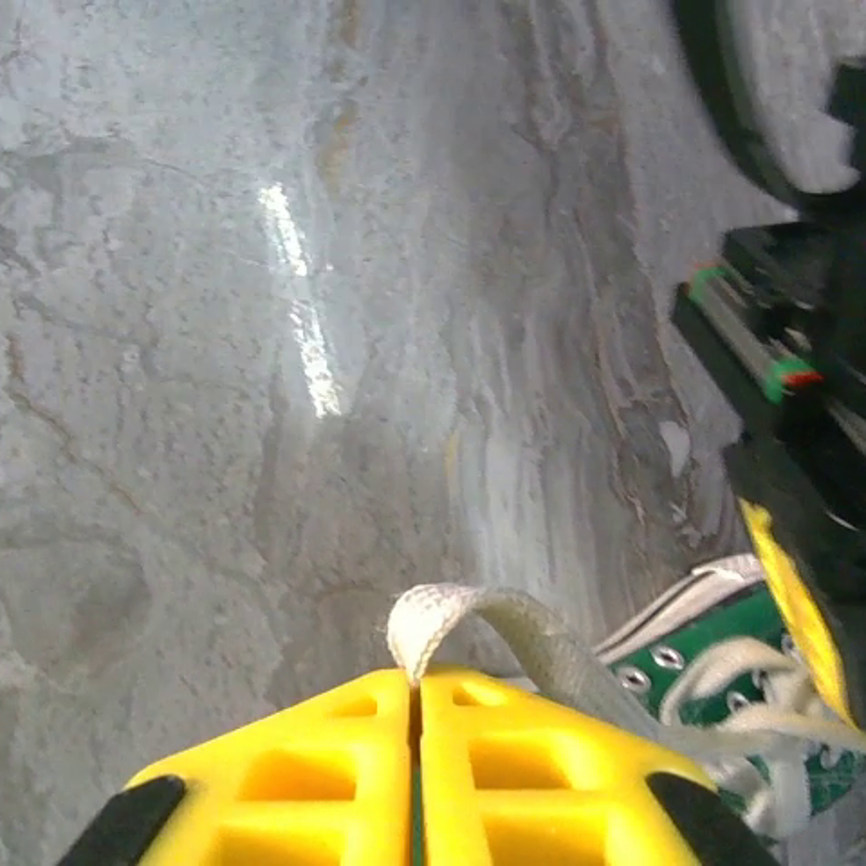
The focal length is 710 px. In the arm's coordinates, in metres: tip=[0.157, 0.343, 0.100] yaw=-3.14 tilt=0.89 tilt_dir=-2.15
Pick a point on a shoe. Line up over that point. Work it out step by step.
Shoe: pixel (695, 677)
Where the gripper would land: (210, 674)
Error right in the picture ≈ 0.123 m
Error up in the picture ≈ -0.004 m
Picture right, in the arm's axes = (cos(yaw), sin(yaw)) = (cos(-3.14), sin(-3.14)) = (-1.000, -0.002)
Picture up, in the arm's axes = (-sin(yaw), cos(yaw)) = (0.002, -1.000)
Move = error right × picture right + error up × picture up = 0.123 × (-1.000, -0.002) + (-0.004) × (0.002, -1.000) = (-0.123, 0.004) m
Target = tip + move = (0.157, 0.343) + (-0.123, 0.004) = (0.034, 0.347) m
Length of the move = √((-0.123)² + 0.004²) = 0.123 m
Already lined up (within 0.02 m)? 0.123 ≥ 0.02, so no
